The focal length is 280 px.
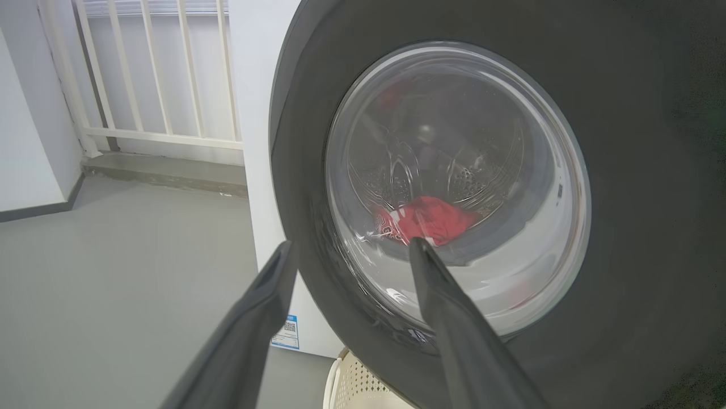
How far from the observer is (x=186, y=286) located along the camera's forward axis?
32.65 inches

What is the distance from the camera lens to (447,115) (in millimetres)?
402

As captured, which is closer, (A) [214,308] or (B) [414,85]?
(B) [414,85]

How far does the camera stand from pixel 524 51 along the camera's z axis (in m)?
0.289

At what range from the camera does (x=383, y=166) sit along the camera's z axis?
0.480 metres

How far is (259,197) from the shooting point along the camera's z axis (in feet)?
1.513

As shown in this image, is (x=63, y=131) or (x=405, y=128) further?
(x=63, y=131)

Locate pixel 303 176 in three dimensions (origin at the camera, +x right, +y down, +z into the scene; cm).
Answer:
(-8.7, -6.3, 40.2)

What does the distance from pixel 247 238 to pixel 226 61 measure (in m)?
0.793

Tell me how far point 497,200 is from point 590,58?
235 mm

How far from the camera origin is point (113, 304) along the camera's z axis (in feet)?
2.447

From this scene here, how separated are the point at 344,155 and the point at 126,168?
5.141 feet

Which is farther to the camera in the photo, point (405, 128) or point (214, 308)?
point (214, 308)

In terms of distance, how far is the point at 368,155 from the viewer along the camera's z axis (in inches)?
18.41

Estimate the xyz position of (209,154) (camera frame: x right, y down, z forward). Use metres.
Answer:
(-0.846, -0.356, 1.508)

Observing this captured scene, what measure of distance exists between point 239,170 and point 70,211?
731mm

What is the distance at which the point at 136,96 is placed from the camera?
4.402ft

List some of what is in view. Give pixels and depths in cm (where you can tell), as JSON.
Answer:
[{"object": "glass", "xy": [425, 218]}, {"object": "white railing", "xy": [154, 74], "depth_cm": 127.0}]
